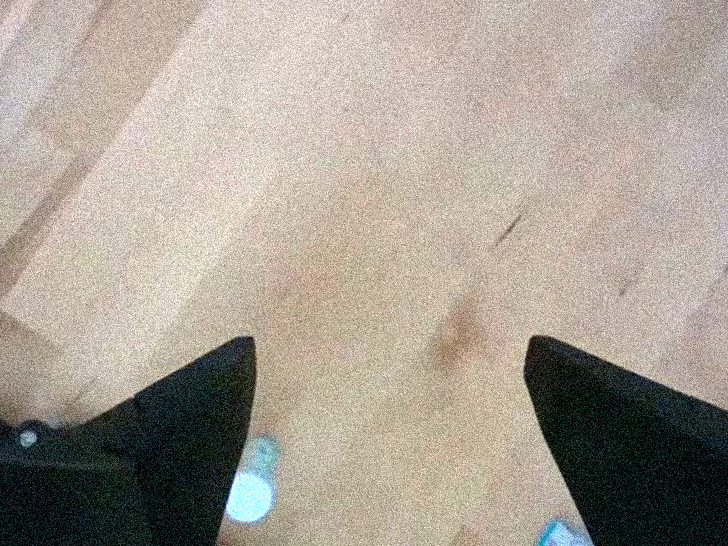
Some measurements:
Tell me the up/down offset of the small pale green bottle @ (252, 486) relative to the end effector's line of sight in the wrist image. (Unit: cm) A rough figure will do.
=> Down: 14 cm.
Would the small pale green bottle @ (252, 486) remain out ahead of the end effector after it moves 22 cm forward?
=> No.
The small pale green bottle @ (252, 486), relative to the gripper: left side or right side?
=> Left.
